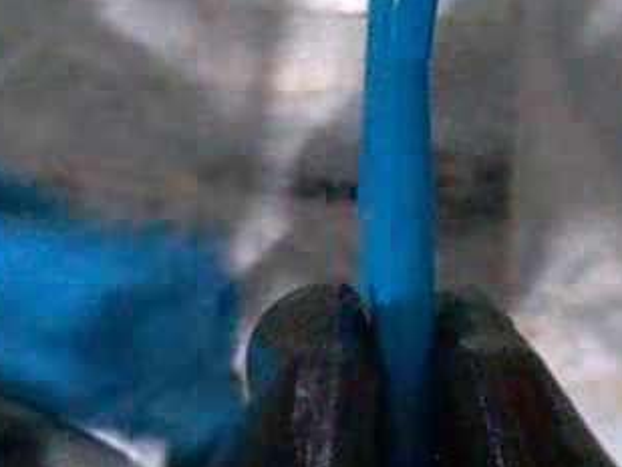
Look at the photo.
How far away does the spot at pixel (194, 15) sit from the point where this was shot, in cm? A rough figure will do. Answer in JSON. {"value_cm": 73}
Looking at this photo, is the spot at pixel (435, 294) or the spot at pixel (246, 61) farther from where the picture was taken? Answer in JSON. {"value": "spot at pixel (246, 61)"}
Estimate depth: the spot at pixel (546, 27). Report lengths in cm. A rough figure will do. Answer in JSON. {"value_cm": 67}
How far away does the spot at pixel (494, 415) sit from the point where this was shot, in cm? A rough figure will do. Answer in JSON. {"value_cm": 7}
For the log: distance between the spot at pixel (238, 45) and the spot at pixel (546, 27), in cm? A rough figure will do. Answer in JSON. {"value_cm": 26}
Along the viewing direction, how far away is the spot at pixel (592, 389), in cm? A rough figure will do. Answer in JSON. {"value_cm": 61}
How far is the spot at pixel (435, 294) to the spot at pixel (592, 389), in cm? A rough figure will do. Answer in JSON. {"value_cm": 57}
